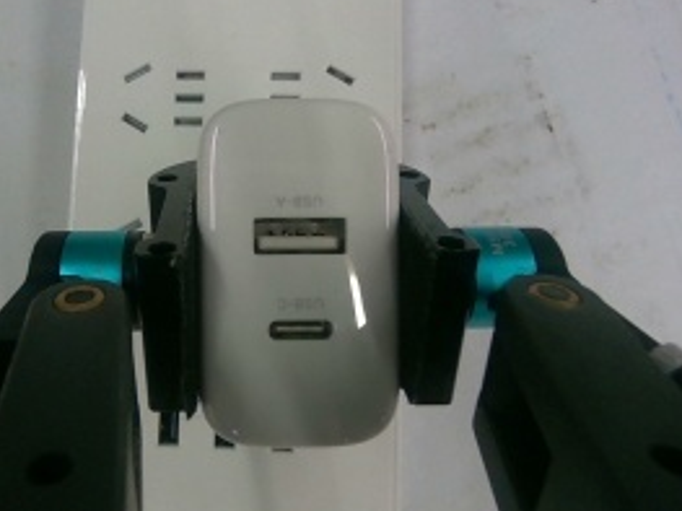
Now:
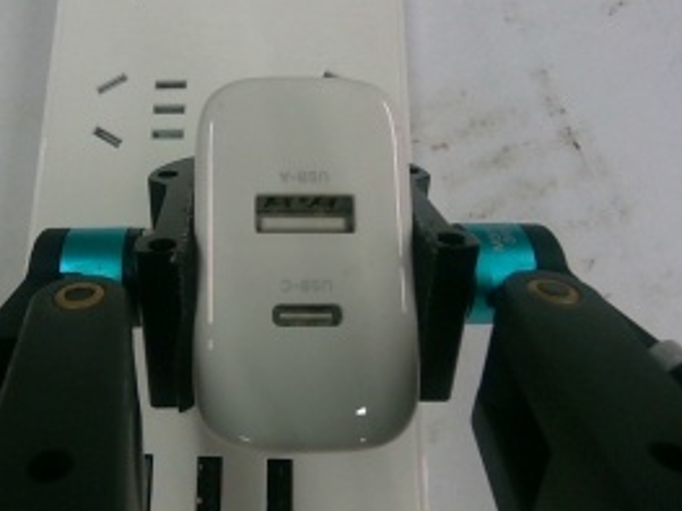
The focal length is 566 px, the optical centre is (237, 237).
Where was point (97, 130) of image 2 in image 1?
[125, 116]
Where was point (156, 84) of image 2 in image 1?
[177, 74]
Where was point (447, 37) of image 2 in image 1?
[441, 21]
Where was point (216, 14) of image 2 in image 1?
[231, 7]
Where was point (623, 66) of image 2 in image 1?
[600, 53]
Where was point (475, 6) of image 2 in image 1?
out of view
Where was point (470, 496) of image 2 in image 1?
[436, 426]
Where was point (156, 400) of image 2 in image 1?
on the gripper
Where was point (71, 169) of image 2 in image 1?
[103, 152]
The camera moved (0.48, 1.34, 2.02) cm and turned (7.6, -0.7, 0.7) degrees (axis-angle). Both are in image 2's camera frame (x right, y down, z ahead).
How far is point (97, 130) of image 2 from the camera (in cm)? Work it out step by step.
Match in image 1: (125, 116)
Lens distortion: small
With the camera's turn undone = (125, 116) rotated by (-7.6, 0.7, -0.7) degrees = (133, 194)
Disparity in y = 194 - 130 = 64 px
Pixels from centre = 194 - 237 = -43 px
Depth = (focal length × move down - pixels from centre × move ahead) / disparity = (566 × 1.34 - (-43) × 2.02) / 64 = (758.44 - (-86.86)) / 64 = 845.3 / 64 = 13.2 cm
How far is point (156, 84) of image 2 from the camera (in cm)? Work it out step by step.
Match in image 1: (177, 74)
Lens distortion: small
With the camera's turn undone = (177, 74) rotated by (-7.6, 0.7, -0.7) degrees = (184, 154)
Disparity in y = 154 - 84 = 70 px
Pixels from centre = 154 - 237 = -83 px
Depth = (focal length × move down - pixels from centre × move ahead) / disparity = (566 × 1.34 - (-83) × 2.02) / 70 = (758.44 - (-167.66)) / 70 = 926.1 / 70 = 13.2 cm
